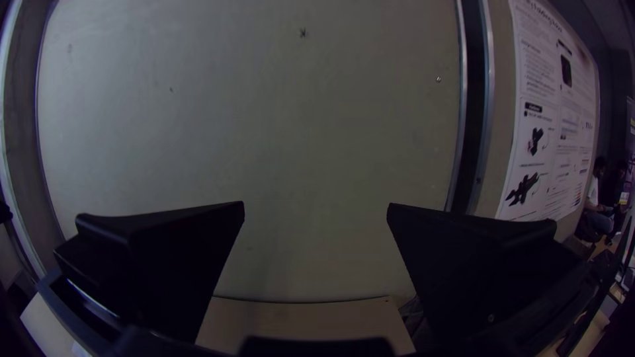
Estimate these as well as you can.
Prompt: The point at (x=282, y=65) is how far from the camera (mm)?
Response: approx. 421 mm

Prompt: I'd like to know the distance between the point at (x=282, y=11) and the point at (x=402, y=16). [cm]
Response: approx. 25.7 cm

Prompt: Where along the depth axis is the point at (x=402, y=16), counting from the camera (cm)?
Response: approx. 41.0 cm

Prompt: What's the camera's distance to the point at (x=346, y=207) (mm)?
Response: approx. 485 mm

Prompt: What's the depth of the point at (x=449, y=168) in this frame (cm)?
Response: approx. 48.3 cm

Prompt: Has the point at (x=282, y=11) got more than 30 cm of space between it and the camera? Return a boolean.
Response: true

